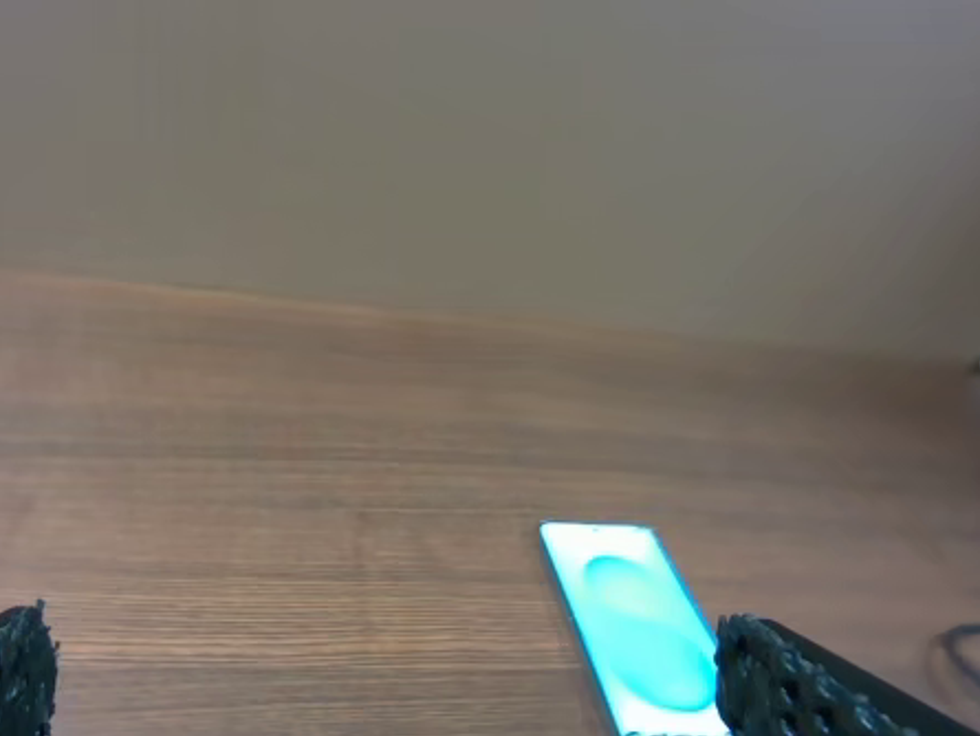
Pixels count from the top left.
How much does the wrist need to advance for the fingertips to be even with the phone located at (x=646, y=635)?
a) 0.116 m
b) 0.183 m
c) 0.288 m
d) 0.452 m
b)
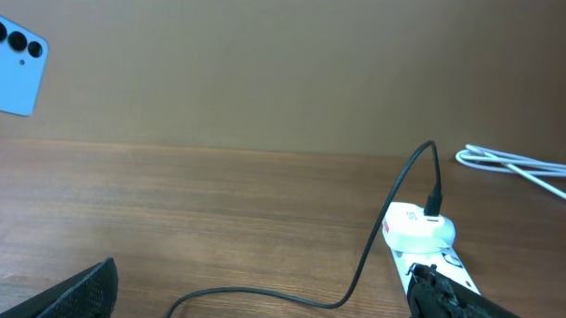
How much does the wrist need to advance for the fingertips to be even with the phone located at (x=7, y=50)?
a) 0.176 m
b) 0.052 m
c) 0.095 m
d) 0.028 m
a)
